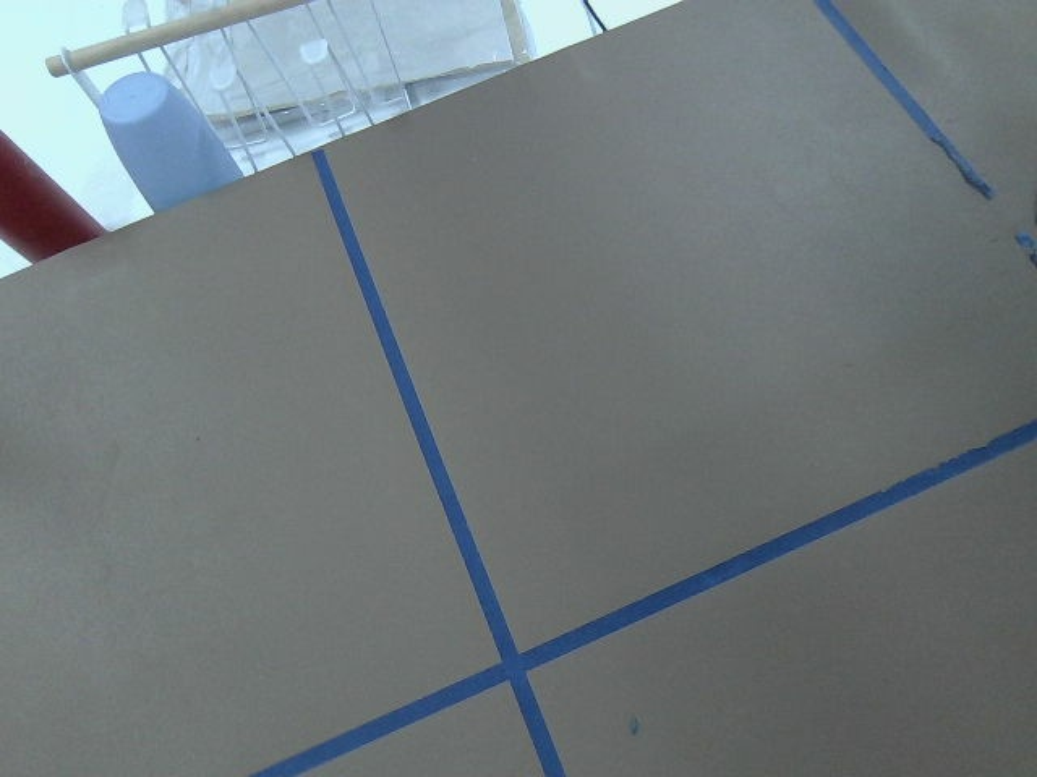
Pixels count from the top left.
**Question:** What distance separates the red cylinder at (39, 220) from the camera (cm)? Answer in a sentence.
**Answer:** The camera is 57.7 cm from the red cylinder at (39, 220).

